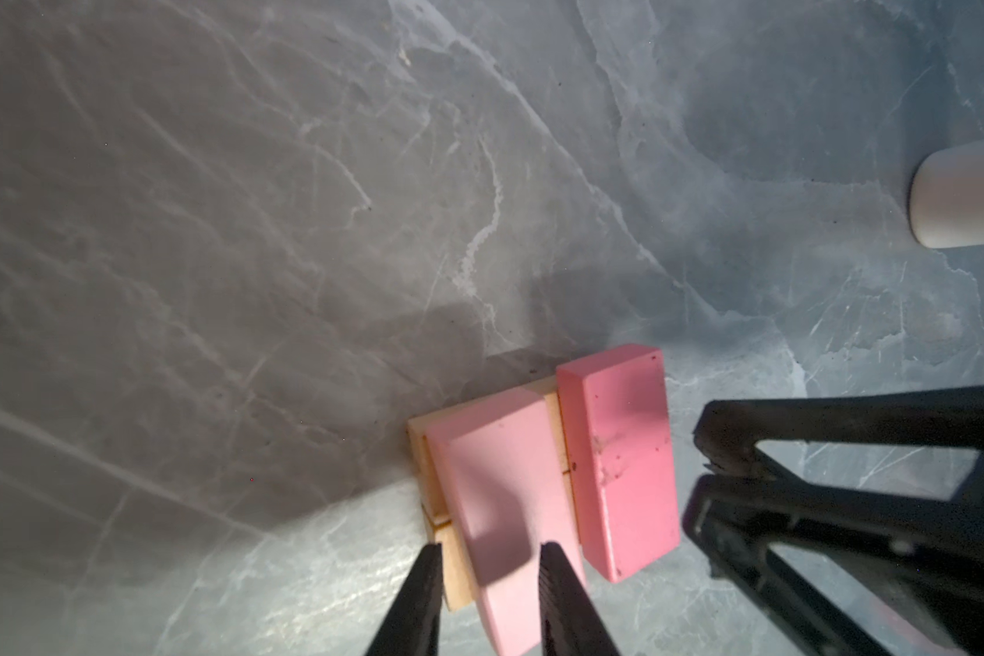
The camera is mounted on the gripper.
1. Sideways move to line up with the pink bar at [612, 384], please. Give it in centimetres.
3.4 centimetres to the right to line up with the pink bar at [612, 384].
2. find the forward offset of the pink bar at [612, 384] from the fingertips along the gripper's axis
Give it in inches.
1.2 inches along the approach axis.
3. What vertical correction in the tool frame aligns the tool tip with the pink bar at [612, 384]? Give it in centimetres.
The up/down move of the end effector in its own frame that lines it up with the pink bar at [612, 384] is 3.0 centimetres up.
